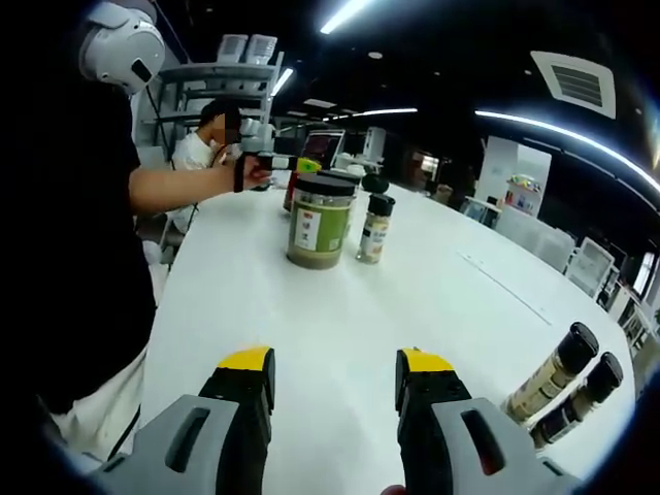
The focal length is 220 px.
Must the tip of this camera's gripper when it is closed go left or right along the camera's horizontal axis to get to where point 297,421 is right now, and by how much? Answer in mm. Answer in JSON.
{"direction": "left", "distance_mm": 38}

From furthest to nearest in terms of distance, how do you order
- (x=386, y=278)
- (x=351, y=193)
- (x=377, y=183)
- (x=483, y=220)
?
(x=483, y=220) → (x=377, y=183) → (x=386, y=278) → (x=351, y=193)

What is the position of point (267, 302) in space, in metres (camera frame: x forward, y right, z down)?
(0.231, -0.075, 0.061)

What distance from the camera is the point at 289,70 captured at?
297.5 centimetres

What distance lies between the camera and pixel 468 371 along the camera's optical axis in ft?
0.558

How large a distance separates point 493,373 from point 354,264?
25.9 cm

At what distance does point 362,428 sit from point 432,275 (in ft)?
0.946

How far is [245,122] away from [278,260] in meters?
0.305

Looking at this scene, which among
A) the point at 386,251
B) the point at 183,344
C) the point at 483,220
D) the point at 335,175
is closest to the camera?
the point at 183,344

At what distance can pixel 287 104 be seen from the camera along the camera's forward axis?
15.469ft

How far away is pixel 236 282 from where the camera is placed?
25.0 centimetres

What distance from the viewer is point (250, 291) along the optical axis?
0.789 feet

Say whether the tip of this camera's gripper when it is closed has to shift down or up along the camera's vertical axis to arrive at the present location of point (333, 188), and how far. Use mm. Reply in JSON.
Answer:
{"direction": "up", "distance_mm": 130}

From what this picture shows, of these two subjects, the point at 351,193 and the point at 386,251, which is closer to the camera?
the point at 351,193

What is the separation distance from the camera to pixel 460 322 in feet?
0.802

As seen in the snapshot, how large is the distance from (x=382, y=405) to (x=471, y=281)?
0.320m

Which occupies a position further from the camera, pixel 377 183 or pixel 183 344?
pixel 377 183

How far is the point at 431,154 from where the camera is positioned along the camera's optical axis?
4.716 metres

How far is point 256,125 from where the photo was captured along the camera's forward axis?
0.379 meters

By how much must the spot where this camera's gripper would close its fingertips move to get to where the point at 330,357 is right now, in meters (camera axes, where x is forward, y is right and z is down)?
(0.052, -0.015, 0.043)

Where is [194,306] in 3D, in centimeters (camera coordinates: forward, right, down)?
(19.2, -15.0, 6.2)

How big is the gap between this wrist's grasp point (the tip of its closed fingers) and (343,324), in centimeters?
9.8

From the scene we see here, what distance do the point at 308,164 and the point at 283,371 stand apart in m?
0.361

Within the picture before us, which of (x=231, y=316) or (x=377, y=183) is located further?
(x=377, y=183)

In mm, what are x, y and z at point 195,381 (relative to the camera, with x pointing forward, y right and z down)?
(120, -109, 104)

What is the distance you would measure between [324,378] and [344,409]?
3.3cm

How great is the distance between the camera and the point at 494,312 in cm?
26.9
